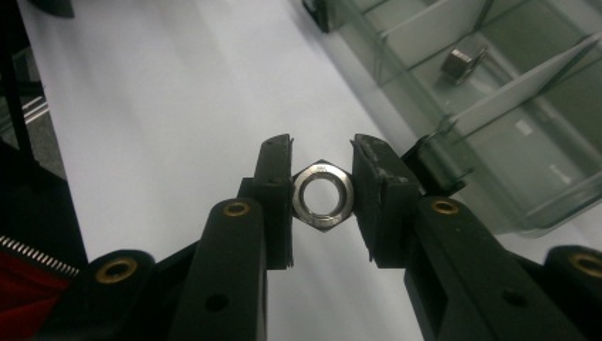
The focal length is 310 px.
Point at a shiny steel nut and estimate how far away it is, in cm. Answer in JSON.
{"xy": [323, 171], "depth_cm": 9.3}
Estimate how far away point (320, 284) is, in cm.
14.9
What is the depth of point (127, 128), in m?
0.20
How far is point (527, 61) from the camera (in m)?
0.15
